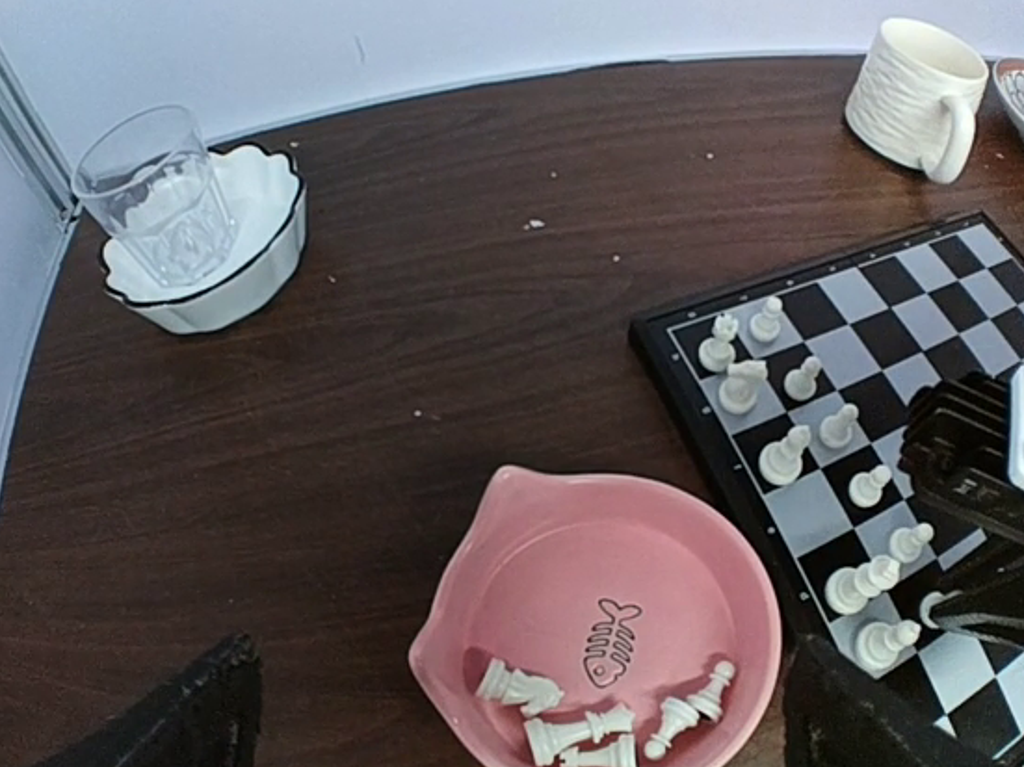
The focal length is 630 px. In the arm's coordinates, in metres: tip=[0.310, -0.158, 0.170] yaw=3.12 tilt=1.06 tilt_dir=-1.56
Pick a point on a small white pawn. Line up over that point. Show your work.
Small white pawn: at (619, 756)
Going straight down, the gripper lands at: (541, 720)
Error right in the picture: about 0.027 m
Error up in the picture: about -0.014 m
Picture right, in the arm's axes = (cos(yaw), sin(yaw)) = (cos(3.12), sin(3.12)) = (-1.000, 0.022)
Picture up, in the arm's axes = (-sin(yaw), cos(yaw)) = (-0.022, -1.000)
Move = error right * picture right + error up * picture up = 0.027 * (-1.000, 0.022) + (-0.014) * (-0.022, -1.000) = (-0.027, 0.015) m
Target = tip + move = (0.310, -0.158) + (-0.027, 0.015) = (0.283, -0.143) m
Length of the move = sqrt((-0.027)^2 + 0.015^2) = 0.031 m
Already lined up (within 0.02 m)? 0.031 >= 0.02, so no
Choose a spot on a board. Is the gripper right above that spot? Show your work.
Board: at (900, 314)
Going straight down, the gripper lands at: (541, 720)
Error right in the picture: about 0.199 m
Error up in the picture: about 0.187 m
Picture right, in the arm's axes = (cos(yaw), sin(yaw)) = (cos(3.12), sin(3.12)) = (-1.000, 0.022)
Picture up, in the arm's axes = (-sin(yaw), cos(yaw)) = (-0.022, -1.000)
Move = error right * picture right + error up * picture up = 0.199 * (-1.000, 0.022) + 0.187 * (-0.022, -1.000) = (-0.203, -0.183) m
Target = tip + move = (0.310, -0.158) + (-0.203, -0.183) = (0.107, -0.341) m
Length of the move = sqrt((-0.203)^2 + (-0.183)^2) = 0.273 m
Lined up (within 0.02 m)? 0.273 >= 0.02, so no
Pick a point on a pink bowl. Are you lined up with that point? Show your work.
Pink bowl: at (558, 552)
Going straight down, the gripper lands at: (541, 720)
Error right in the picture: about 0.006 m
Error up in the picture: about 0.071 m
Picture right, in the arm's axes = (cos(yaw), sin(yaw)) = (cos(3.12), sin(3.12)) = (-1.000, 0.022)
Picture up, in the arm's axes = (-sin(yaw), cos(yaw)) = (-0.022, -1.000)
Move = error right * picture right + error up * picture up = 0.006 * (-1.000, 0.022) + 0.071 * (-0.022, -1.000) = (-0.008, -0.071) m
Target = tip + move = (0.310, -0.158) + (-0.008, -0.071) = (0.302, -0.229) m
Length of the move = sqrt((-0.008)^2 + (-0.071)^2) = 0.071 m
Lined up (within 0.02 m)? 0.071 >= 0.02, so no
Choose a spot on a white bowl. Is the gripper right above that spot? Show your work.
White bowl: at (264, 190)
Going straight down, the gripper lands at: (541, 720)
Error right in the picture: about -0.176 m
Error up in the picture: about 0.291 m
Picture right, in the arm's axes = (cos(yaw), sin(yaw)) = (cos(3.12), sin(3.12)) = (-1.000, 0.022)
Picture up, in the arm's axes = (-sin(yaw), cos(yaw)) = (-0.022, -1.000)
Move = error right * picture right + error up * picture up = -0.176 * (-1.000, 0.022) + 0.291 * (-0.022, -1.000) = (0.170, -0.295) m
Target = tip + move = (0.310, -0.158) + (0.170, -0.295) = (0.480, -0.453) m
Length of the move = sqrt(0.170^2 + (-0.295)^2) = 0.340 m
Lined up (within 0.02 m)? 0.340 >= 0.02, so no
